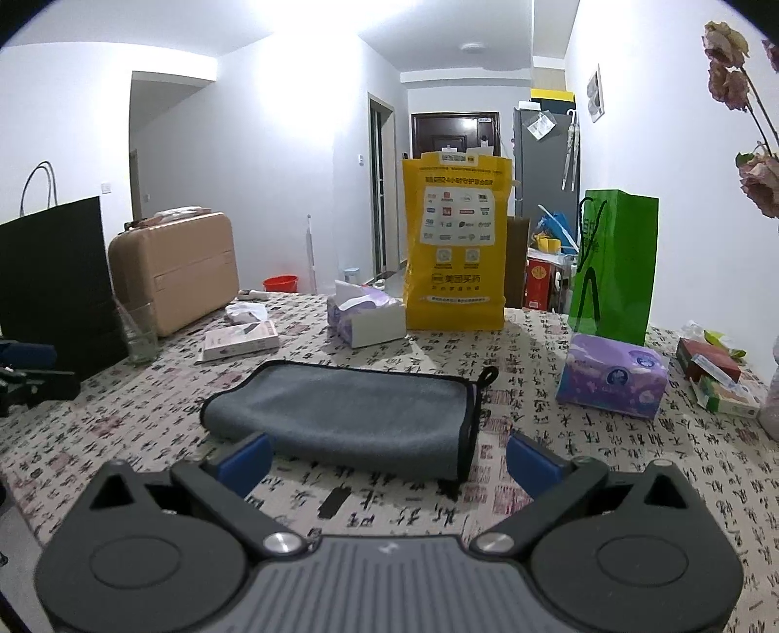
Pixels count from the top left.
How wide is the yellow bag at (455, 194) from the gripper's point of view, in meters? Approx. 0.163m
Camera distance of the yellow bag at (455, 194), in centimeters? Approx. 50.7cm
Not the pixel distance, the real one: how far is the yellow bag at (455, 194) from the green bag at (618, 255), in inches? Approx. 10.5in
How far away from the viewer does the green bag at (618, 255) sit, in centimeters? Approx. 45.5cm
